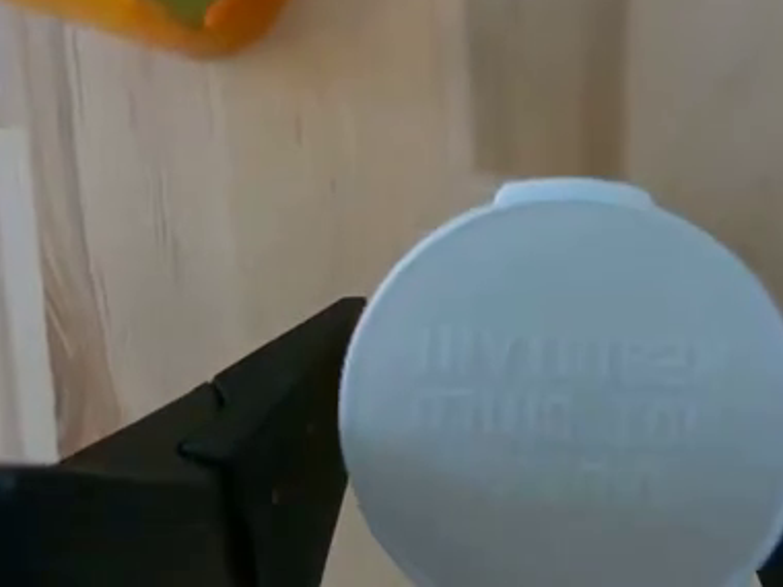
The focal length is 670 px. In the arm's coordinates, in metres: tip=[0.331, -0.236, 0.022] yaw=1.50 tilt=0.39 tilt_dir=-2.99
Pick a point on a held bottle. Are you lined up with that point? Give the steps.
Held bottle: at (577, 406)
Going straight down, the gripper lands at: (536, 339)
Error right in the picture ≈ 0.005 m
Error up in the picture ≈ 0.000 m
Picture right, in the arm's axes = (cos(yaw), sin(yaw)) = (cos(1.50), sin(1.50)) = (0.071, 0.997)
Picture up, in the arm's axes = (-sin(yaw), cos(yaw)) = (-0.997, 0.071)
Move = error right * picture right + error up * picture up = 0.005 * (0.071, 0.997) + 0.000 * (-0.997, 0.071) = (0.000, 0.005) m
Goal = tip + move = (0.331, -0.236) + (0.000, 0.005) = (0.331, -0.231) m
Length of the move = sqrt(0.000^2 + 0.005^2) = 0.005 m
Lined up (within 0.02 m)? 0.005 < 0.02, so yes
